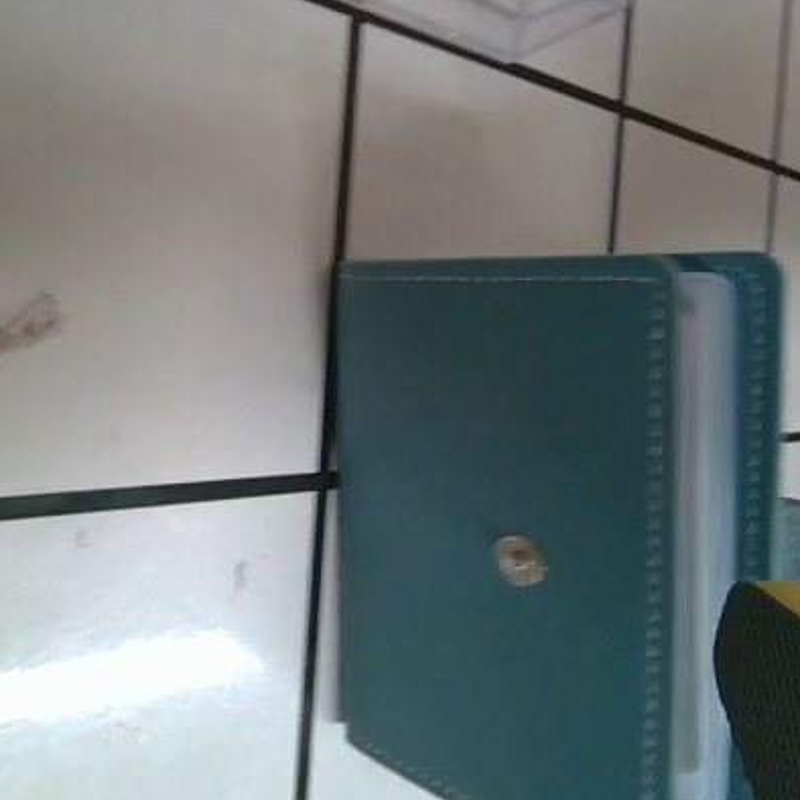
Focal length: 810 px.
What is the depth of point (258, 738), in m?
0.16
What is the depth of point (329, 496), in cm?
17.2
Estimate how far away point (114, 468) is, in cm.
14.2
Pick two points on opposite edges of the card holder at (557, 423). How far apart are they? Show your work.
Physical size: about 8.0 cm
Edge pixels: (340, 530), (770, 530)
Apparent size = 770 - 340 = 430 px
